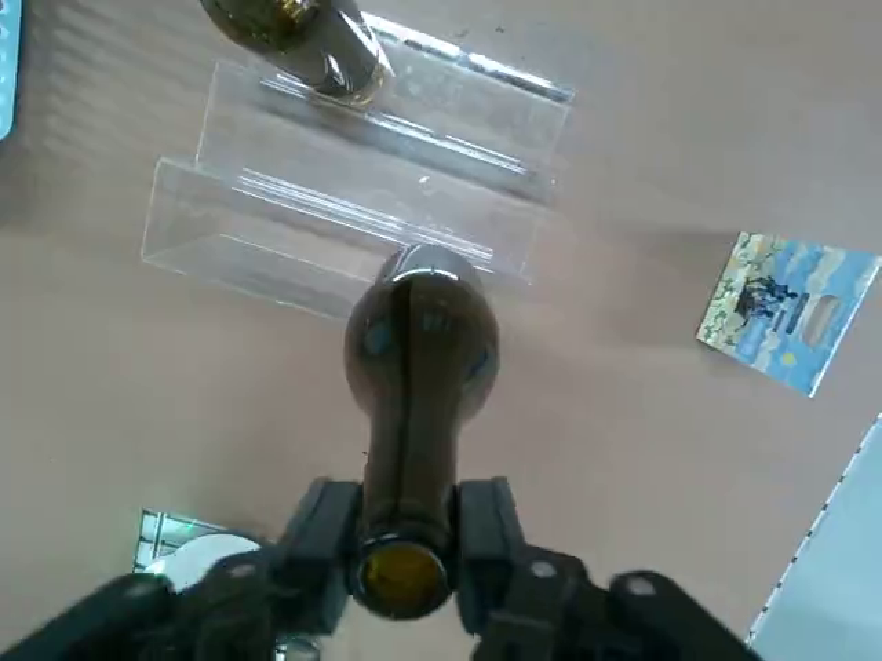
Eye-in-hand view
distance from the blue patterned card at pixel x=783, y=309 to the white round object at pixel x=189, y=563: 68.5 cm.
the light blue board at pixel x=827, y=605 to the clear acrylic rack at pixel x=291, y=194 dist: 84.2 cm.
